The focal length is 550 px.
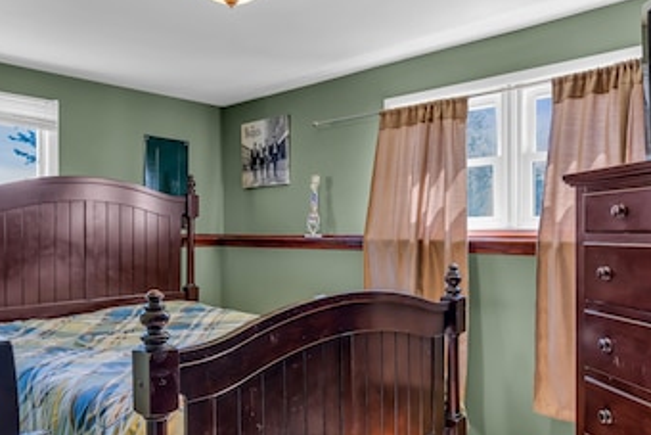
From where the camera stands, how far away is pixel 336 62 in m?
3.52

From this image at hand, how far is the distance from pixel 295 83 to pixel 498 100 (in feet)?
4.92

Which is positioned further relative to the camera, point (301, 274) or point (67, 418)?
point (301, 274)

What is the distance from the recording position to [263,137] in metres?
4.26

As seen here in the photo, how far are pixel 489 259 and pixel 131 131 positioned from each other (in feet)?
8.75

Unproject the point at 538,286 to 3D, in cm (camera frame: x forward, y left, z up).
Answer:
(268, -102, -33)

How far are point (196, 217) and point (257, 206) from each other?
484mm

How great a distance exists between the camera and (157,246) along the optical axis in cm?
388

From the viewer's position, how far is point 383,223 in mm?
3309

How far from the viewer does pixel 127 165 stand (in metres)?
3.95

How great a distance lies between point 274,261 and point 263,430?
2.40 metres

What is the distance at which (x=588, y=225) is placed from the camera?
2.02 m

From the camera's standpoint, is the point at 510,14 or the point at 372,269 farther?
the point at 372,269

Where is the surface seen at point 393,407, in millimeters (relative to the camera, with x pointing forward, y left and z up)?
(2303, -281, -798)

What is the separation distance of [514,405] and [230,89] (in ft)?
9.33

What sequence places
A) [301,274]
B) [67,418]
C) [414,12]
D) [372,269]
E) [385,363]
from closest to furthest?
1. [67,418]
2. [385,363]
3. [414,12]
4. [372,269]
5. [301,274]

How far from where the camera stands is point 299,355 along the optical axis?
191cm

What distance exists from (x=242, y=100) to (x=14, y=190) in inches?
74.0

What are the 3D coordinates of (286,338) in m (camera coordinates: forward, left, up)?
(1.84, 0.14, -0.41)

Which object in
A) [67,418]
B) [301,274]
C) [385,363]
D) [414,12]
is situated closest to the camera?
[67,418]

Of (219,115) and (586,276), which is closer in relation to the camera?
(586,276)

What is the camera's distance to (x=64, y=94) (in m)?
3.64

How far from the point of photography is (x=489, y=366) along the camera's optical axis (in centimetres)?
294
